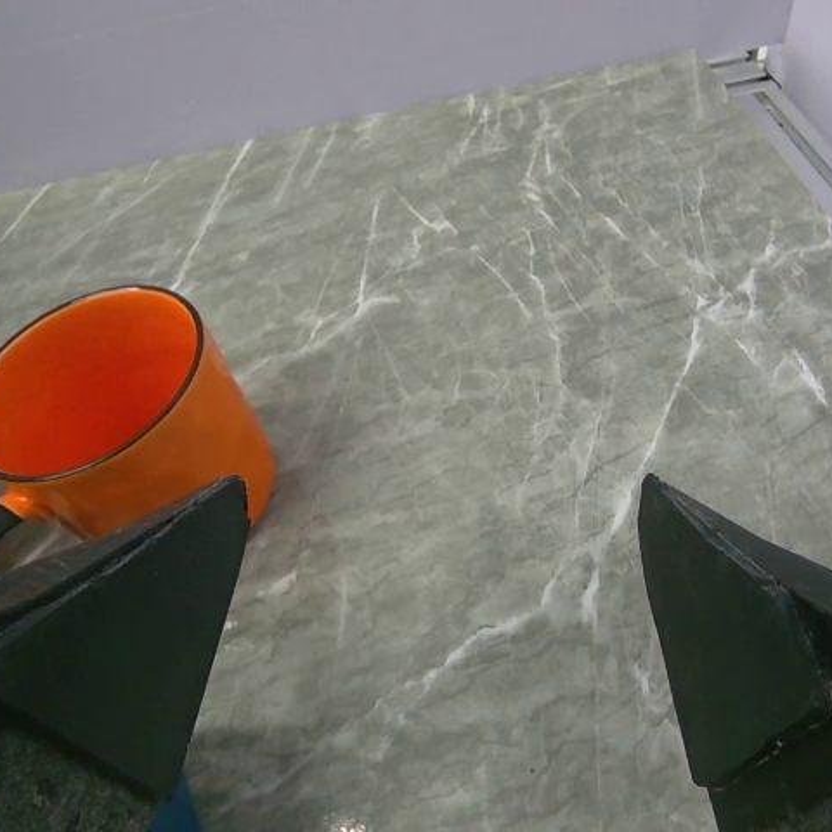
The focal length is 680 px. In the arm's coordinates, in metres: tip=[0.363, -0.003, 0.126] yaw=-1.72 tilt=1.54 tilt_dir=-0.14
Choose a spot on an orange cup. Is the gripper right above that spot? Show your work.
Orange cup: pixel (108, 411)
Where the gripper would land: (498, 668)
Gap right in the image ≈ -0.160 m
Gap up in the image ≈ 0.099 m
Image right, in the arm's axes = (cos(yaw), sin(yaw)) = (cos(-1.72), sin(-1.72)) = (-0.149, -0.989)
Image up, in the arm's axes = (-sin(yaw), cos(yaw)) = (0.989, -0.149)
Move = gap right × image right + gap up × image up = -0.160 × (-0.149, -0.989) + 0.099 × (0.989, -0.149) = (0.122, 0.143) m
Target = tip + move = (0.363, -0.003) + (0.122, 0.143) = (0.485, 0.140) m
Distance to move = √(0.122² + 0.143²) = 0.188 m
Lined up (within 0.02 m)? 0.188 ≥ 0.02, so no
